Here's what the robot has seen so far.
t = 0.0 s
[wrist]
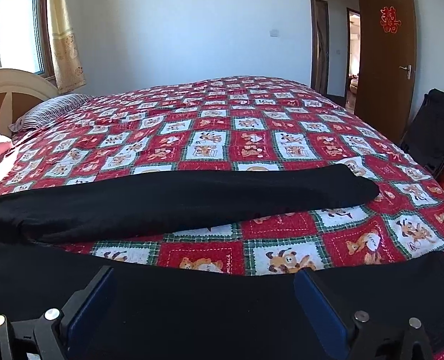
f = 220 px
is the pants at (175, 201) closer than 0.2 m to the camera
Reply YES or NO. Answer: NO.
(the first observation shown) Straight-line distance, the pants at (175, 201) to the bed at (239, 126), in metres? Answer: 0.340
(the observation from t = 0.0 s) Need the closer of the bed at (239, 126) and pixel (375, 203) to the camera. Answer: pixel (375, 203)
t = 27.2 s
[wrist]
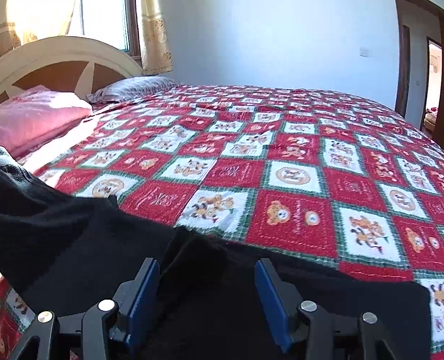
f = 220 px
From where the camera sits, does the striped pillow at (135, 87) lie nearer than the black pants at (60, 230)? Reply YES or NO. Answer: NO.
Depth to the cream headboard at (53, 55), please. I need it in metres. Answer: 0.860
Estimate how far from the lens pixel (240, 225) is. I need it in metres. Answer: 0.233
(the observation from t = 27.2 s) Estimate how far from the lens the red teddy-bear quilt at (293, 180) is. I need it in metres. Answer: 0.309
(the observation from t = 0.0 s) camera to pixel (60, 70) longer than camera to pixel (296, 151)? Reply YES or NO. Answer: YES.
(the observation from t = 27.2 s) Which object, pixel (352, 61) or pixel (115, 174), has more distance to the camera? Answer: pixel (352, 61)
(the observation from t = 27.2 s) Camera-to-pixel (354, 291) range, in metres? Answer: 0.140
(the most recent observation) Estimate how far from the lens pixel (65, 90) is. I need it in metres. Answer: 1.041
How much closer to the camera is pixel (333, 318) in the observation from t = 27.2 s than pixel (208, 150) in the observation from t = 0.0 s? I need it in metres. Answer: 0.408
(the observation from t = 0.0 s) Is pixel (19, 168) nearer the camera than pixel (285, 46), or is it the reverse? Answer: pixel (19, 168)
